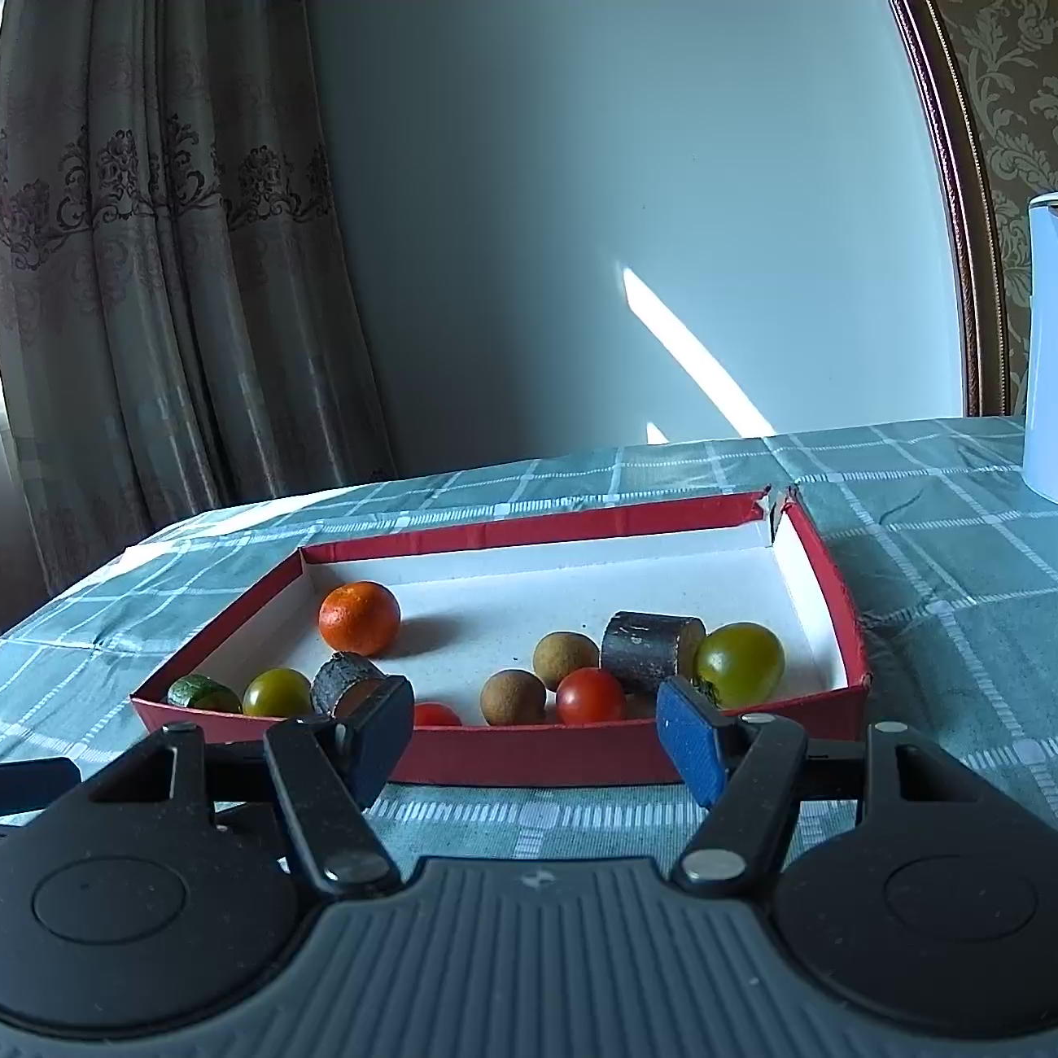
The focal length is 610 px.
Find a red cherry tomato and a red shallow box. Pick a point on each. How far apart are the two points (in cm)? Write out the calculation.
Red cherry tomato: at (590, 696), depth ≈ 22.1 cm
Red shallow box: at (482, 589), depth ≈ 36.5 cm
Offset in the image plane ≈ 6.0 cm
Depth offset = 36.5 − 22.1 = 14.4 cm
Straight-line distance = √(offset in the image plane² + depth offset²) = √(6.0² + 14.4²) = 15.6 cm
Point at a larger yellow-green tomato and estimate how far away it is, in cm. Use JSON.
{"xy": [739, 659], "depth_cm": 21.1}
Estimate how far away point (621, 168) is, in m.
0.957
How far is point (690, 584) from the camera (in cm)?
32.4
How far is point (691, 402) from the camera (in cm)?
108.8
